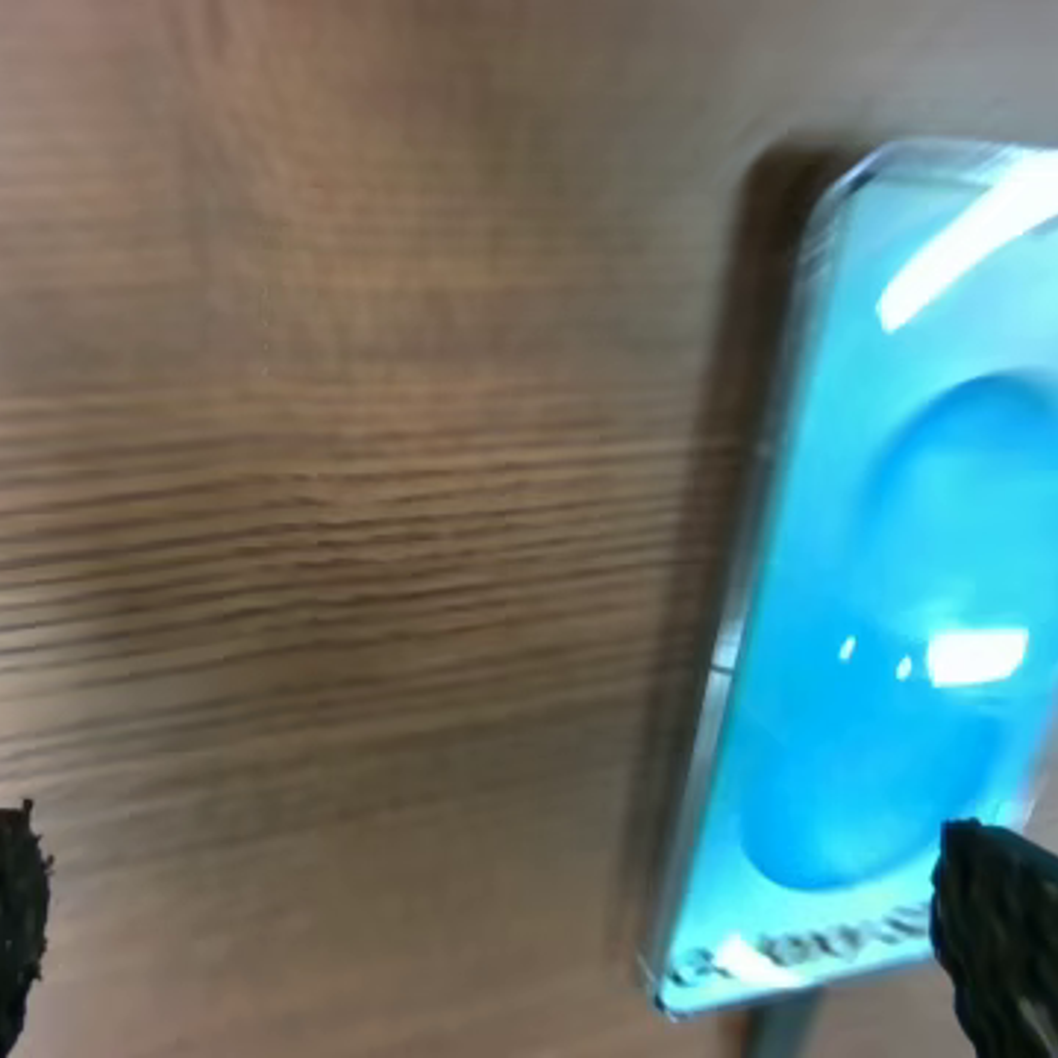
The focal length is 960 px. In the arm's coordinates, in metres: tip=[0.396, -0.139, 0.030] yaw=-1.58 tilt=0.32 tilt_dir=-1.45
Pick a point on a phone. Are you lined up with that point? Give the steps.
Phone: pixel (1024, 274)
Where the gripper would land: (416, 681)
Offset right in the image: about 0.079 m
Offset up in the image: about 0.052 m
Image right, in the arm's axes = (cos(yaw), sin(yaw)) = (cos(-1.58), sin(-1.58)) = (-0.009, -1.000)
Image up, in the arm's axes = (-sin(yaw), cos(yaw)) = (1.000, -0.009)
Move = offset right * image right + offset up * image up = 0.079 * (-0.009, -1.000) + 0.052 * (1.000, -0.009) = (0.051, -0.079) m
New position = tip + move = (0.396, -0.139) + (0.051, -0.079) = (0.447, -0.218) m
Length of the move = sqrt(0.051^2 + (-0.079)^2) = 0.094 m
Lined up (within 0.02 m)? 0.094 >= 0.02, so no
